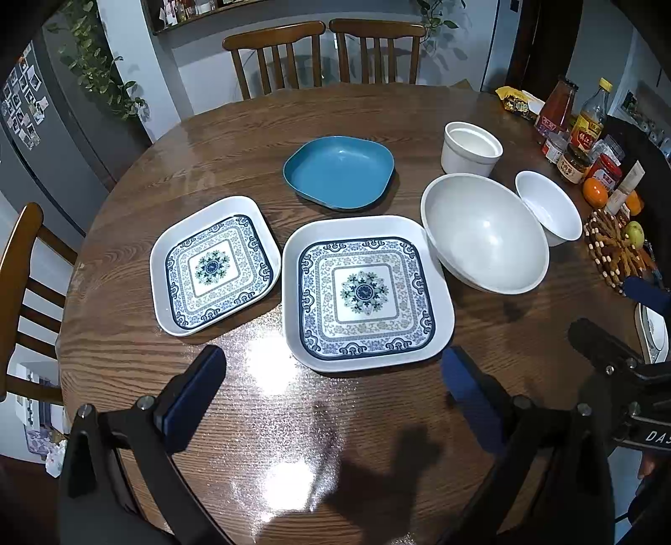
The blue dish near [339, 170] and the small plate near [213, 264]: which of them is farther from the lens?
It would be the blue dish.
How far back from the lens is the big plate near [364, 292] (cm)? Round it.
The big plate near [364, 292] sits about 24 cm away.
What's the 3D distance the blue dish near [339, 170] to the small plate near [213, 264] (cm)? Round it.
About 19 cm.
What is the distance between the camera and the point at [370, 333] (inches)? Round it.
About 9 in from the camera.
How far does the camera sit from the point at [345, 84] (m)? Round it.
Depth: 0.49 m.
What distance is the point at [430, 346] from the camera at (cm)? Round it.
It's about 21 cm away.
